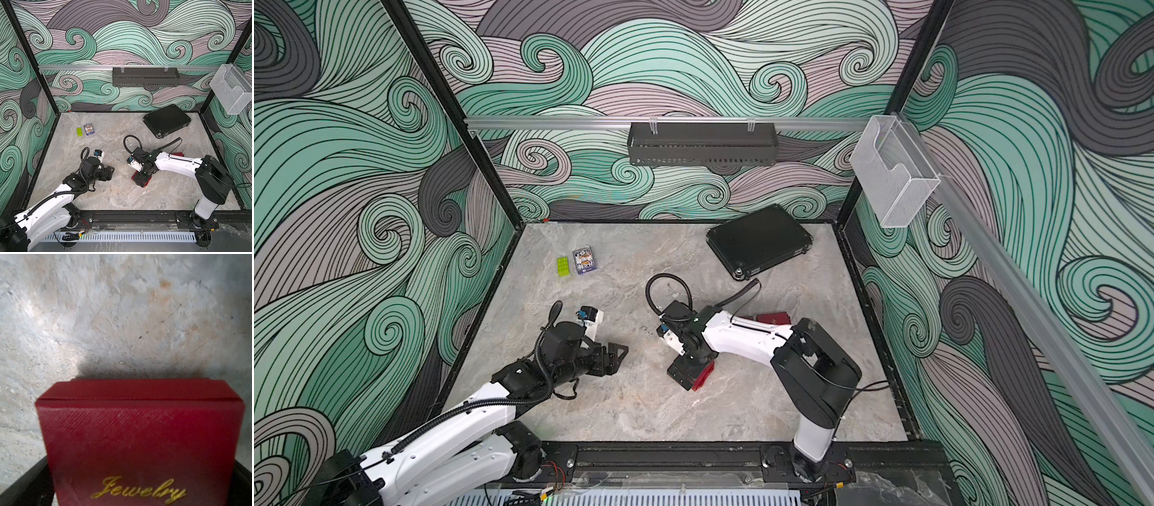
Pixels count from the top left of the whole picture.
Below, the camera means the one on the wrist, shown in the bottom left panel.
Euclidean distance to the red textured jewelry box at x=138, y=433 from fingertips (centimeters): 3.5
